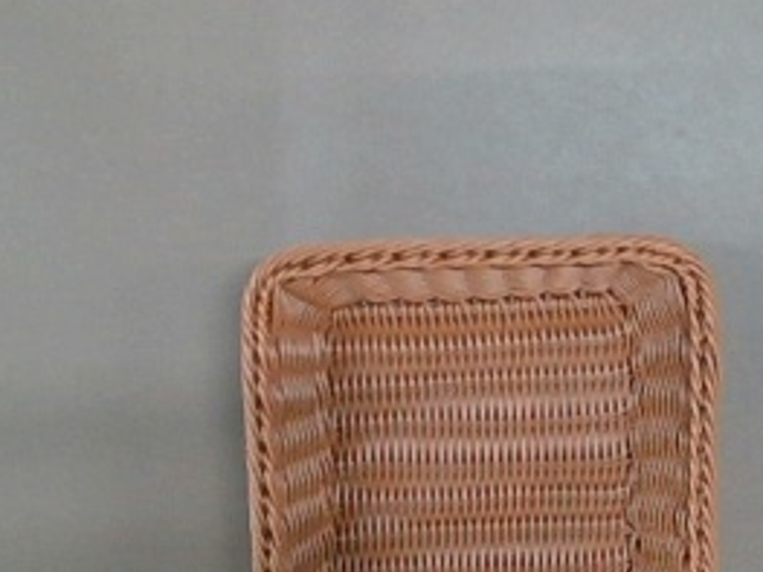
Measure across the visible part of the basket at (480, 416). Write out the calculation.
Actual span ≈ 24.3 cm
Edges: (257, 560), (716, 547)
Span in pixels = √((716 - 257)² + (560 - 547)²) = 459 px
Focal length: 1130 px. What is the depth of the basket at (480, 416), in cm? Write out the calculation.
Distance = focal length × actual span / span in pixels = 1130 × 24.3 / 459 = 59.8 cm
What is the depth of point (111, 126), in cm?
60.9
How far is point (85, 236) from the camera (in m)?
0.61
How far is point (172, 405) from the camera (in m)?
0.63
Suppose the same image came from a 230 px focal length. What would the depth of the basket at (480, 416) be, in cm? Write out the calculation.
Distance = focal length × actual span / span in pixels = 230 × 24.3 / 459 = 12.2 cm
